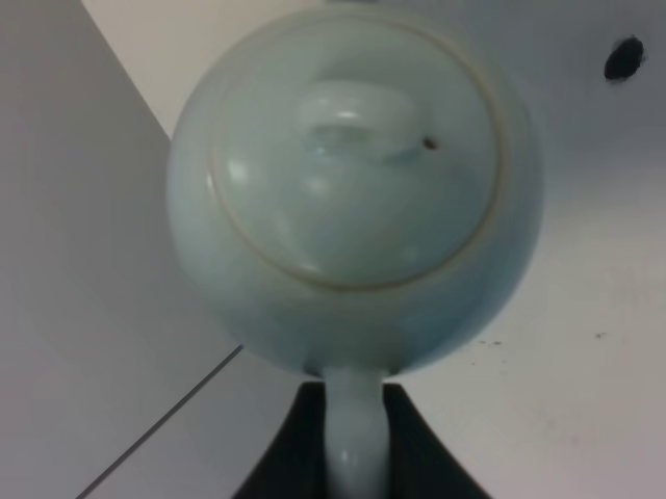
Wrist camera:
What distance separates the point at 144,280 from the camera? About 43.0 centimeters
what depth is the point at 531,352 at About 26.9 centimeters
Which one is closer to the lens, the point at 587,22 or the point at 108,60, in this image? The point at 587,22
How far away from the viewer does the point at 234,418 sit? About 46.7 centimeters
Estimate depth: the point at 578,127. About 20.1 centimeters
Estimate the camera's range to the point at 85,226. About 41.0 centimeters
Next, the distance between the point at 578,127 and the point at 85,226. About 31.6 centimeters
